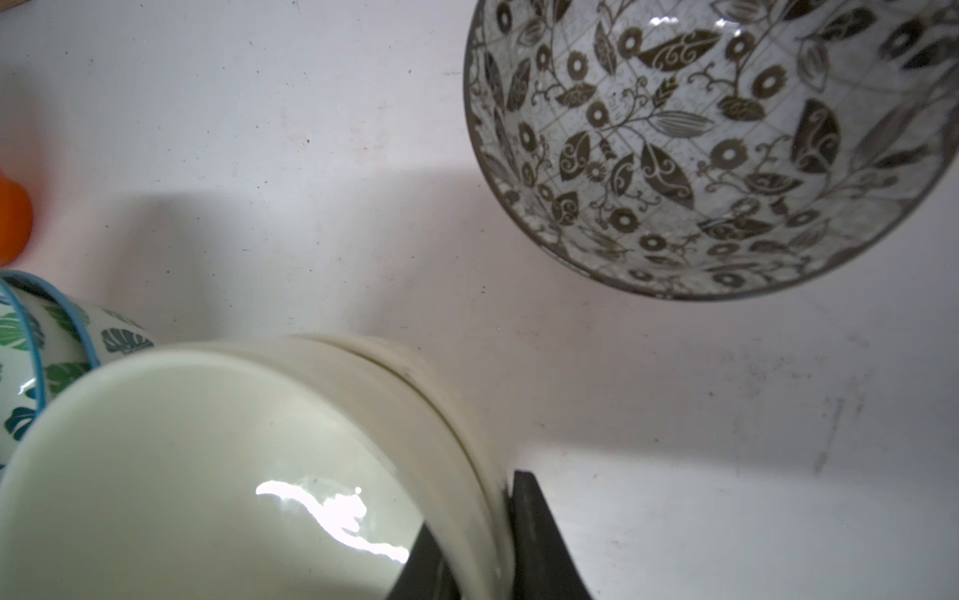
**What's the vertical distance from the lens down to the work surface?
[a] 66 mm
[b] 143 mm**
b

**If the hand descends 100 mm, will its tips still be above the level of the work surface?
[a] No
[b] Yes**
a

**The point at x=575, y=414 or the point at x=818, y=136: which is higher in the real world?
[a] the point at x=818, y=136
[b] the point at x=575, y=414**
a

